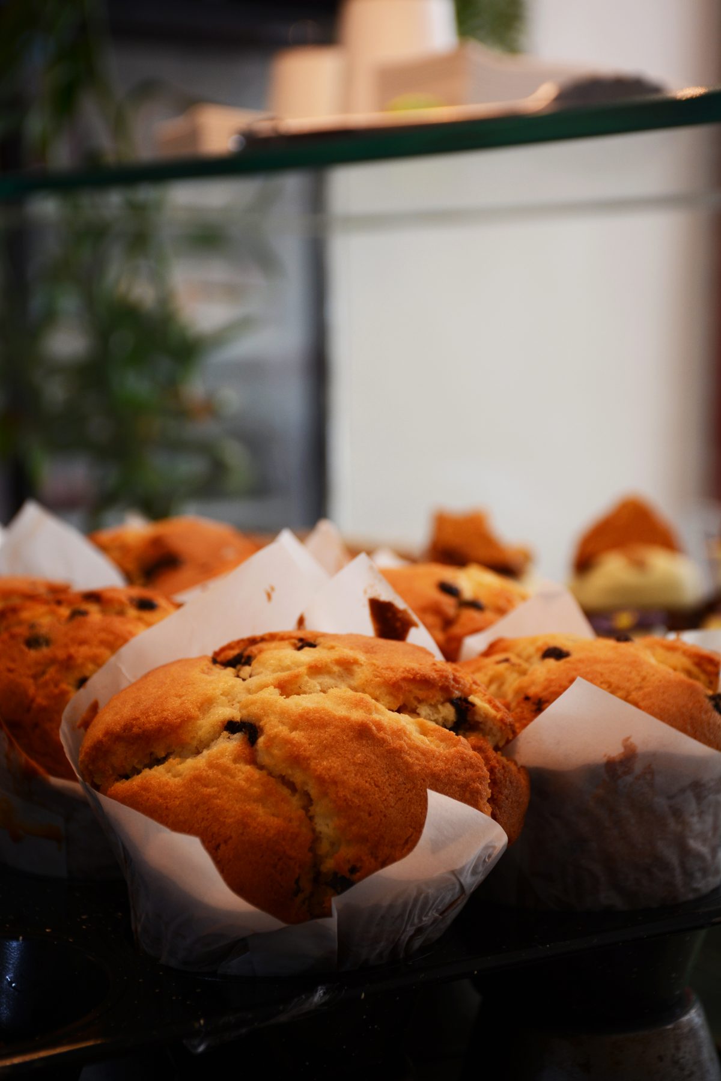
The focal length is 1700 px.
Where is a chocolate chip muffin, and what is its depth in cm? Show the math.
Location: (304, 758)
Opposite edges: (80, 761), (518, 767)
Apparent size = √((518 − 80)² + (767 − 761)²) = 438 px
Physical size ≈ 9.9 cm
Depth = focal length × physical size / apparent size = 1700 × 9.9 / 438 = 38.4 cm
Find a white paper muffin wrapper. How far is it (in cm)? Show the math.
Location: (184, 865)
Opposite edges: (220, 583), (323, 965)
Apparent size = √((323 − 220)² + (965 − 583)²) = 396 px
Physical size ≈ 8.7 cm
Depth = focal length × physical size / apparent size = 1700 × 8.7 / 396 = 37.3 cm
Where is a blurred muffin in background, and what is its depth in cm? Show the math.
Location: (174, 551)
Opposite edges: (103, 551), (256, 551)
Apparent size = 256 − 103 = 153 px
Physical size ≈ 5.4 cm
Depth = focal length × physical size / apparent size = 1700 × 5.4 / 153 = 60.0 cm
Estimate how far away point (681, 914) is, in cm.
40.0
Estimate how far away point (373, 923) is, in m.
0.368
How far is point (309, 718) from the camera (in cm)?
38.2
